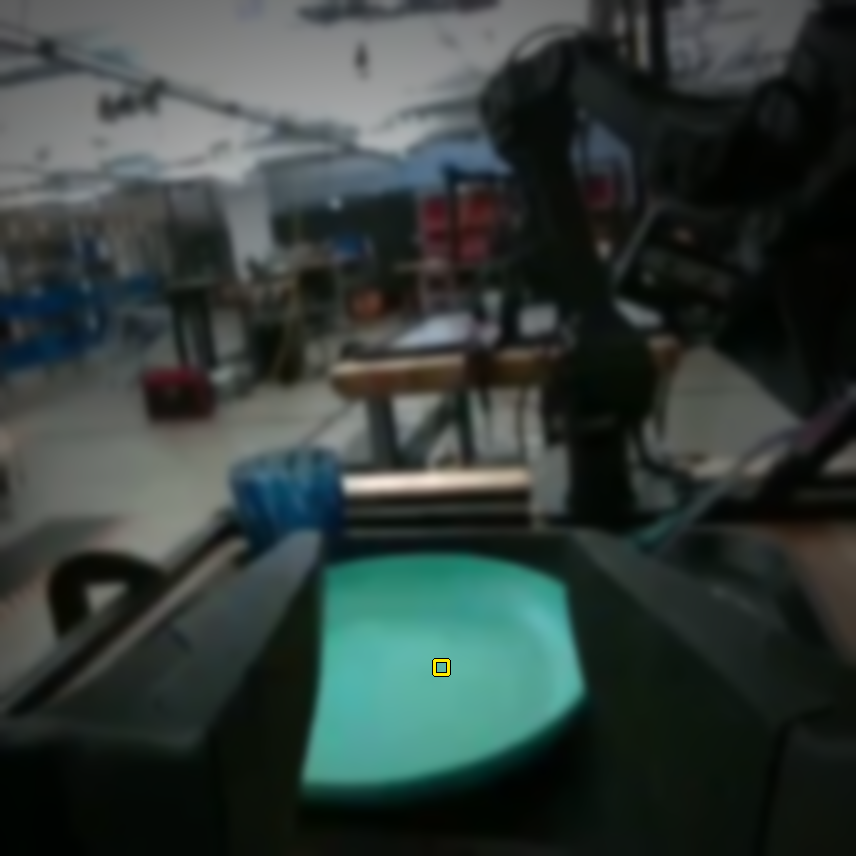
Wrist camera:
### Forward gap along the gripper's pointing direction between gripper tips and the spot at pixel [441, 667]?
12.5 in

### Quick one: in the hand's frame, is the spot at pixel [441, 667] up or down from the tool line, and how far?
Down: 9.9 in

